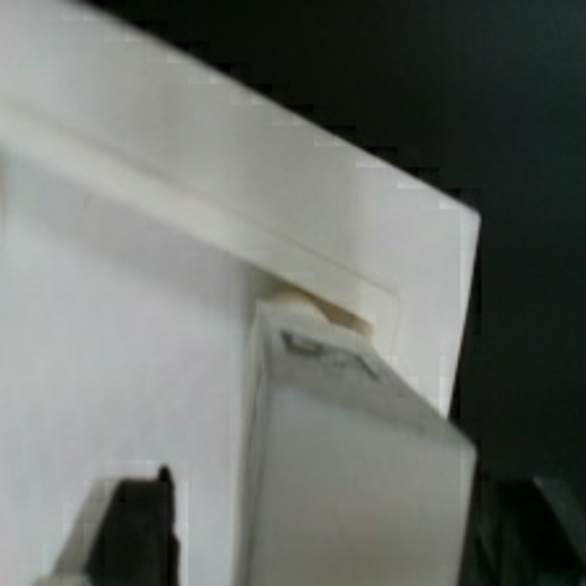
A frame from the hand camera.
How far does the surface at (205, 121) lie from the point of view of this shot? 11.4 centimetres.
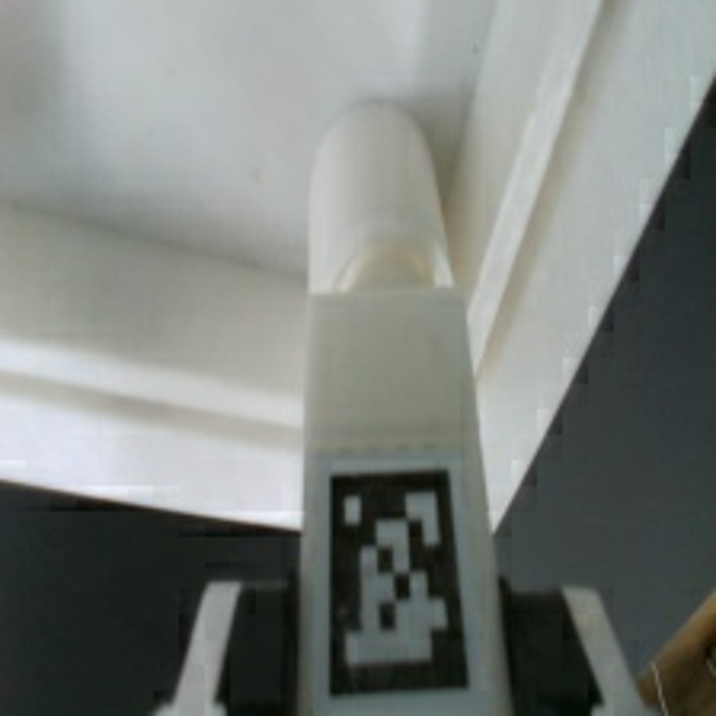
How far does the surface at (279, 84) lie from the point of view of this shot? 12.3 centimetres.
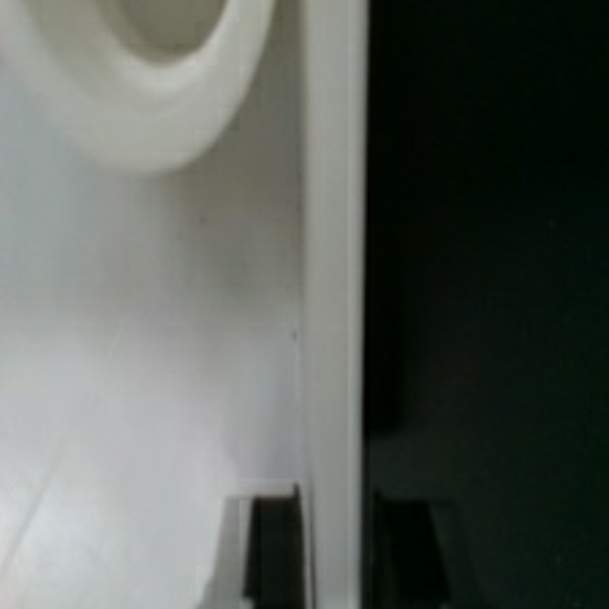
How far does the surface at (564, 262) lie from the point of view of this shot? 9.9 centimetres.
